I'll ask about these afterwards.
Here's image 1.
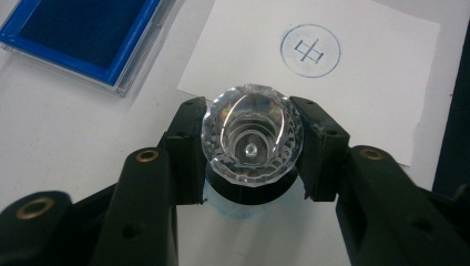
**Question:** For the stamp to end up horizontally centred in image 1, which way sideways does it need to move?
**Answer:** Left.

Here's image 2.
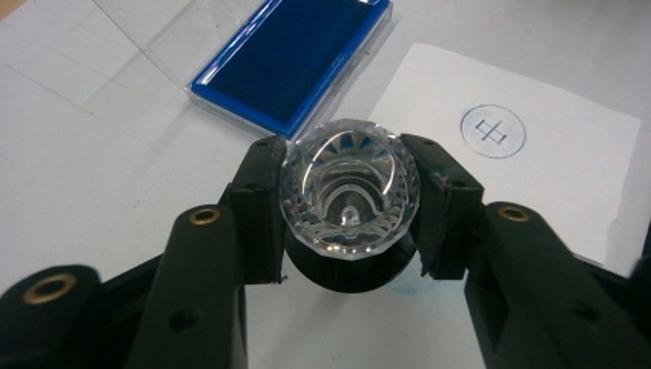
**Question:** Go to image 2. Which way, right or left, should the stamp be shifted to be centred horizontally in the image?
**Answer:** Left.

